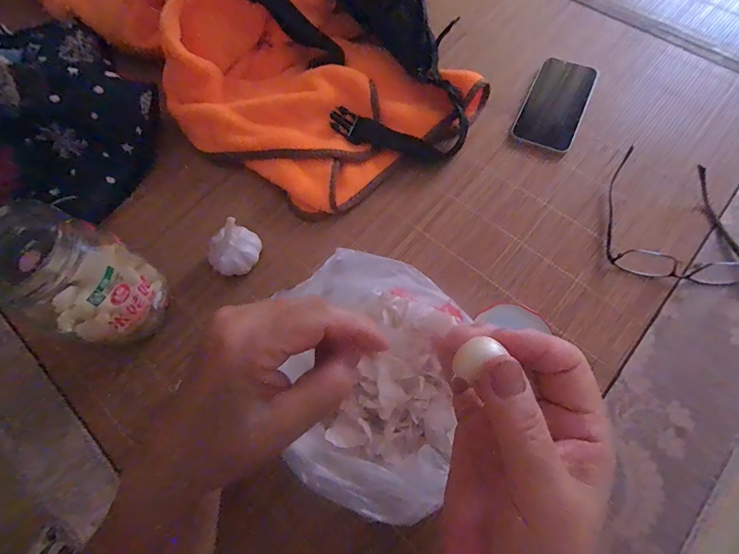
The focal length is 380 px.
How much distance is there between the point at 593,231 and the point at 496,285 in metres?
0.128

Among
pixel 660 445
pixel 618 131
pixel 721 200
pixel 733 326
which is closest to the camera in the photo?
pixel 660 445

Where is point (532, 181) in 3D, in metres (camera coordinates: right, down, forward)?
(0.194, -0.114, 0.452)

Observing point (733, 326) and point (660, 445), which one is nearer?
point (660, 445)

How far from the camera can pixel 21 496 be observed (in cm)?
38.0

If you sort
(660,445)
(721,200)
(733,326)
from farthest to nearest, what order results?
(721,200) > (733,326) > (660,445)

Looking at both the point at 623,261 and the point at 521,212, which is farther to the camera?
the point at 521,212

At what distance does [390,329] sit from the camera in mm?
347

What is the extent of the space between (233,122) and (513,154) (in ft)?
1.119

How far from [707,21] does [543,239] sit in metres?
0.441

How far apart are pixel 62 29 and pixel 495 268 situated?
27.69 inches

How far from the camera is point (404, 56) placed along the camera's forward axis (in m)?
0.488

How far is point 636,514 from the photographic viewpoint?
320 mm

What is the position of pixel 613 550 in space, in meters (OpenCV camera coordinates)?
(0.200, 0.224, 0.311)

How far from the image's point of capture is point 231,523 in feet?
1.129

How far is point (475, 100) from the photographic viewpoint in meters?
0.473

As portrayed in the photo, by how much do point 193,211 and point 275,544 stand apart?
367mm

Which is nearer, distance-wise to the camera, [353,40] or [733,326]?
[733,326]

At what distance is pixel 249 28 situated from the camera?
0.484 metres

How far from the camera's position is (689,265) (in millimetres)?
397

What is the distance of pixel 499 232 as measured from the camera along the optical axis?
427 millimetres

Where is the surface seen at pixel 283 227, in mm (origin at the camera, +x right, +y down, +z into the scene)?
(-101, -59, 448)

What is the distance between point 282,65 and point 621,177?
1.460ft
